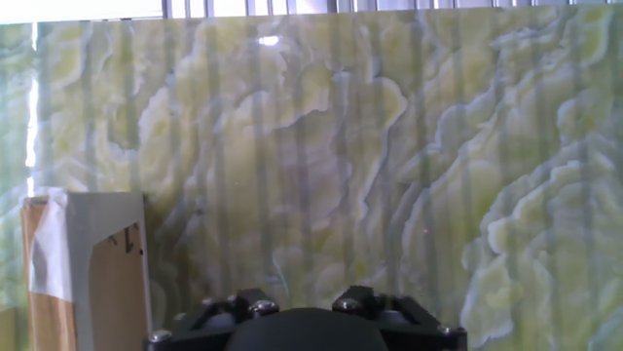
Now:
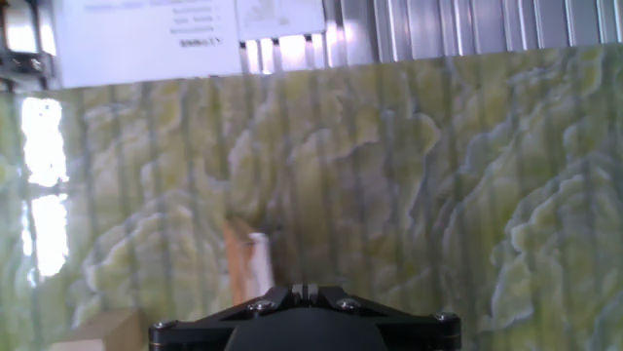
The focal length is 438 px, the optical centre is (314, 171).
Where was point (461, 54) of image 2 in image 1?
[437, 7]
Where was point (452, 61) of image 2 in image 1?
[424, 16]
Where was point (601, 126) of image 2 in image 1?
[603, 103]
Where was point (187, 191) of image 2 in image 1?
[83, 161]
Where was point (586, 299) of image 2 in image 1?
[579, 316]
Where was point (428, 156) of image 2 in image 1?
[390, 131]
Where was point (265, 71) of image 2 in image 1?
[192, 16]
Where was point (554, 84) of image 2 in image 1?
[548, 49]
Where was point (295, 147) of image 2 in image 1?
[224, 112]
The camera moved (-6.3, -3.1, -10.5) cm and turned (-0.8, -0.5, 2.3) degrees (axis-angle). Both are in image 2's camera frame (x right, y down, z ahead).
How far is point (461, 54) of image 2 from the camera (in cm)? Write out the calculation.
Same point in image 1: (437, 7)
Lens distortion: small
Corrected for the turn = (437, 7) rotated by (0.8, 0.5, -2.3) degrees = (435, -5)
Shift in y = -5 - 54 = -59 px
Pixels from centre = -5 - 171 = -176 px
Depth = (focal length * move down - pixels from centre * move ahead) / shift = (438 * (-3.1) - (-176) * (-10.5)) / (-59) = (-1357.8 - 1848) / (-59) = -3205.8 / (-59) = 54.3 cm
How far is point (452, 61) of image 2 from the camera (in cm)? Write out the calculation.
Same point in image 1: (424, 16)
Lens distortion: small
Corrected for the turn = (424, 16) rotated by (0.8, 0.5, -2.3) degrees = (422, 4)
Shift in y = 4 - 61 = -57 px
Pixels from centre = 4 - 171 = -167 px
Depth = (focal length * move down - pixels from centre * move ahead) / shift = (438 * (-3.1) - (-167) * (-10.5)) / (-57) = (-1357.8 - 1753.5) / (-57) = -3111.3 / (-57) = 54.6 cm
